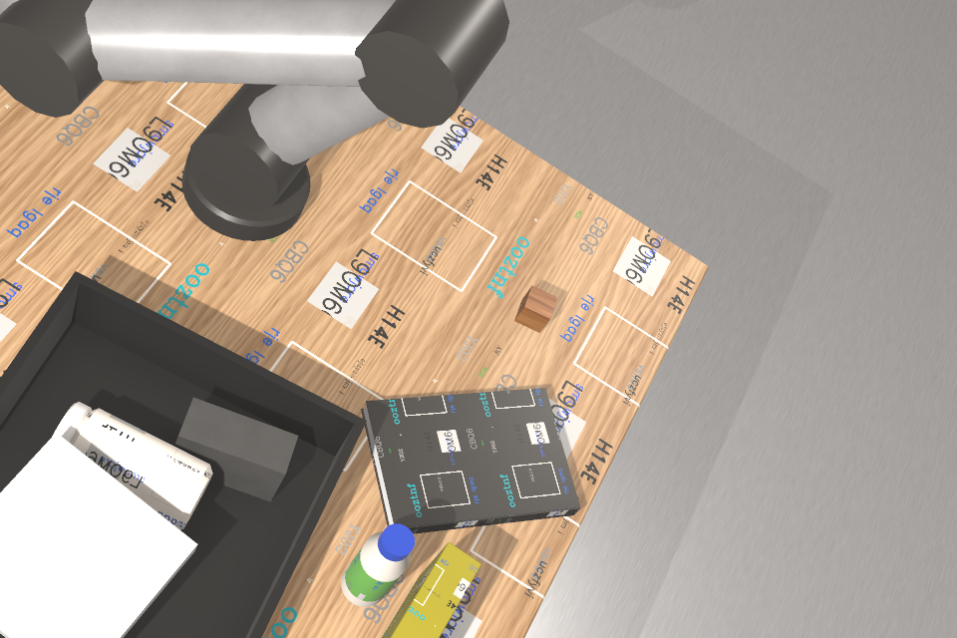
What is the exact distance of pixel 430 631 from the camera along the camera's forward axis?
47.44 inches

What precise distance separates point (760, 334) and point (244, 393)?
1526 millimetres

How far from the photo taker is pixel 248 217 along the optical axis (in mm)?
1425

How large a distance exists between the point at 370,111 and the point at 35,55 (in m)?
0.291

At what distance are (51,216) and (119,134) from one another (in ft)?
0.423

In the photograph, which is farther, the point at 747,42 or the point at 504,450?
the point at 747,42

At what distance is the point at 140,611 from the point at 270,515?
0.187 meters

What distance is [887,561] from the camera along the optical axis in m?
2.485

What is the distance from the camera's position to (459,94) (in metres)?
1.175

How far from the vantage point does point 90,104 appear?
1.473 metres

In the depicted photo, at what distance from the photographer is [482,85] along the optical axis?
2.736m

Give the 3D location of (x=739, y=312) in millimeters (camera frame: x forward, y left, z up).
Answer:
(2663, -495, 12)

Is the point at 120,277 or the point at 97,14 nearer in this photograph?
the point at 97,14

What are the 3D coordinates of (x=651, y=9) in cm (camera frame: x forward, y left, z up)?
(301.7, -37.2, 66.6)

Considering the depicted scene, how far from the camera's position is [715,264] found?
270.4 centimetres

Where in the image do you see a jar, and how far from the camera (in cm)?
[139,462], 121.6 cm

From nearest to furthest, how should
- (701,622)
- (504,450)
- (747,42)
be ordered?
(504,450), (701,622), (747,42)

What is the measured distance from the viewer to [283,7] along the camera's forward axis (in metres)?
1.201

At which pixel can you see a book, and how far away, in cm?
[469,460], 138.9 cm
